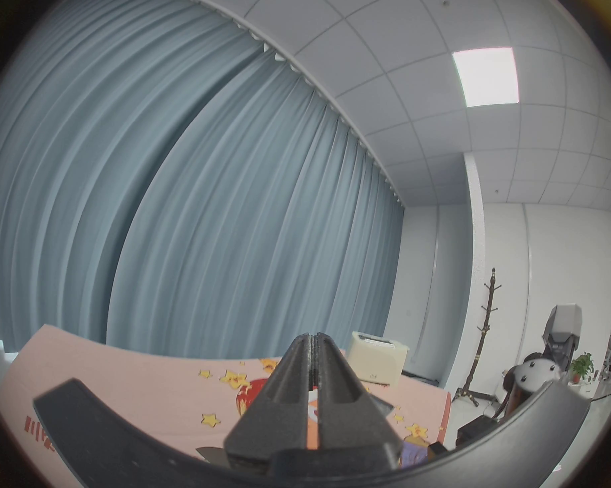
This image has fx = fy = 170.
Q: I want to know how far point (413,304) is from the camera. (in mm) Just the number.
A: 2410
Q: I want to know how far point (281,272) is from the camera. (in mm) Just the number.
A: 1213
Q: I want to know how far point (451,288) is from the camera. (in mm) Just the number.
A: 2119
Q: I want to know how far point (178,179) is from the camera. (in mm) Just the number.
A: 747
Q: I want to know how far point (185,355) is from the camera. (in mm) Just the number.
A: 732
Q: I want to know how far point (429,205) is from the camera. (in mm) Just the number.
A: 2702
